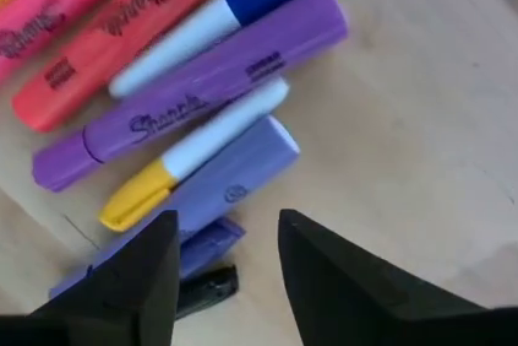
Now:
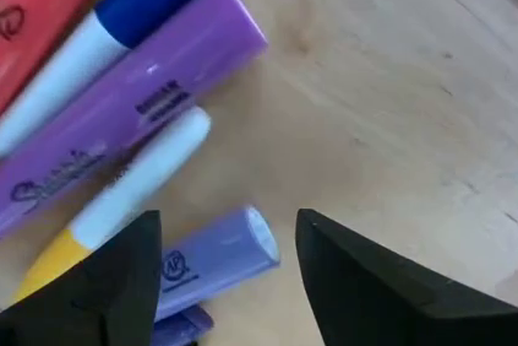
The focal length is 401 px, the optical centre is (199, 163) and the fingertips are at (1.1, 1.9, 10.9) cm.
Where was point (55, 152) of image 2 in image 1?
[173, 95]
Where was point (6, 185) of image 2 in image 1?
[126, 117]
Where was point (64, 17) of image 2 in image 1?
out of view
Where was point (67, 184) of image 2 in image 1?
[174, 123]
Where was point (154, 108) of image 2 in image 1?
[258, 71]
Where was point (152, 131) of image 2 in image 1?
[245, 92]
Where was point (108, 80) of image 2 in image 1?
[224, 46]
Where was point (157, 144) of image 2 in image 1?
[242, 103]
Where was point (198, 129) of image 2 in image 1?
[278, 95]
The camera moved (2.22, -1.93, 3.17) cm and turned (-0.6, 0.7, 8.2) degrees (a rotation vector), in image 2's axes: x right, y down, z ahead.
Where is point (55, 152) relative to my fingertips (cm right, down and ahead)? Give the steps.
Same point in image 1: (173, 95)
Lens distortion: small
Corrected for the turn = (173, 95) rotated by (0.6, -0.7, -8.2) degrees = (158, 95)
Shift in x = 158 - 55 = 103 px
Pixels from centre = 158 - 199 = -41 px
Depth = (focal length × move right - pixels from centre × move ahead) / shift = (401 × 2.22 - (-41) × 3.17) / 103 = (890.22 - (-129.97)) / 103 = 1020.19 / 103 = 9.9 cm
Right of the camera = (x - centre x) × depth / focal length = (55 - 199) × 9.9 / 401 = -3.6 cm
Down from the camera = (y - centre y) × depth / focal length = (152 - 163) × 9.9 / 401 = -0.3 cm
From the fingertips = (right, down, depth) - fingertips = (-3.6, -0.3, 9.9) - (1.1, 1.9, 10.9) = (-4.7, -2.2, -1.0) cm
Between the fingers? no
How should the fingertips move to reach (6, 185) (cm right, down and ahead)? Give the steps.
Same point in image 1: (126, 117)
Lens distortion: small
Corrected for the turn = (126, 117) rotated by (0.6, -0.7, -8.2) degrees = (115, 124)
Shift in x = 115 - 6 = 109 px
Pixels from centre = 115 - 199 = -84 px
Depth = (focal length × move right - pixels from centre × move ahead) / shift = (401 × 2.22 - (-84) × 3.17) / 109 = (890.22 - (-266.28)) / 109 = 1156.5 / 109 = 10.6 cm
Right of the camera = (x - centre x) × depth / focal length = (6 - 199) × 10.6 / 401 = -5.1 cm
Down from the camera = (y - centre y) × depth / focal length = (185 - 163) × 10.6 / 401 = 0.6 cm
From the fingertips = (right, down, depth) - fingertips = (-5.1, 0.6, 10.6) - (1.1, 1.9, 10.9) = (-6.2, -1.3, -0.3) cm
Between the fingers? no
